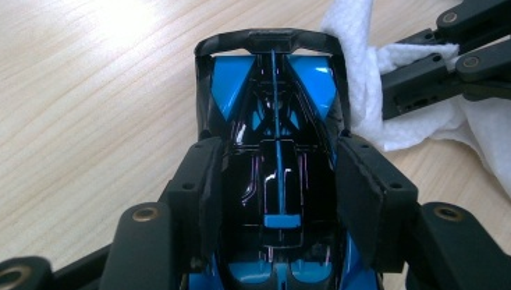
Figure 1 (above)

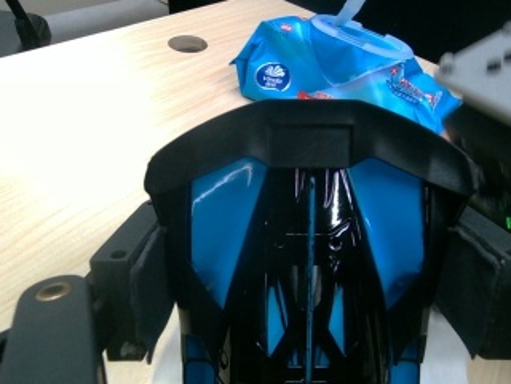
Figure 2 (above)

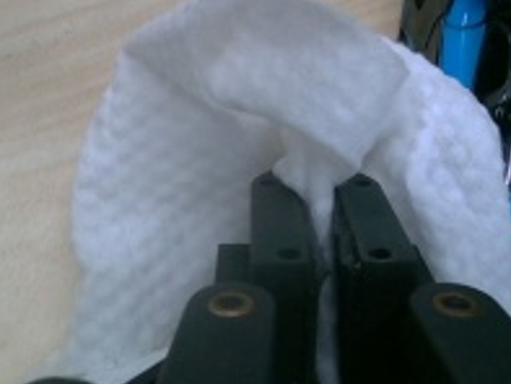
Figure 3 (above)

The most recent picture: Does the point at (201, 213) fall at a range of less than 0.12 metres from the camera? Yes.
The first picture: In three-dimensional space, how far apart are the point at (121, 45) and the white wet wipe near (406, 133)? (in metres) 0.163 metres.
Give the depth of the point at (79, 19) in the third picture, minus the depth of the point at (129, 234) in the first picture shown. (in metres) 0.059 metres.
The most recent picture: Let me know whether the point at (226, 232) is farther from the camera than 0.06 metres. Yes.
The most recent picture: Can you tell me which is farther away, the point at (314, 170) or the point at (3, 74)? The point at (3, 74).
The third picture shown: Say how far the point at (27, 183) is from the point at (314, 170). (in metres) 0.056 metres.
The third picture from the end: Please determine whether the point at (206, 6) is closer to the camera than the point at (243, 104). No.
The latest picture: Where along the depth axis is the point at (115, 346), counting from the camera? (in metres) 0.091 metres.
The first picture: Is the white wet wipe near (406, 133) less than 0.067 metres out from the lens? No.
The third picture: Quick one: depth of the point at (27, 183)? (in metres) 0.107 metres.
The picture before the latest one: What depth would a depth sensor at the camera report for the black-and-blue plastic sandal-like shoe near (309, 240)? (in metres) 0.075 metres.
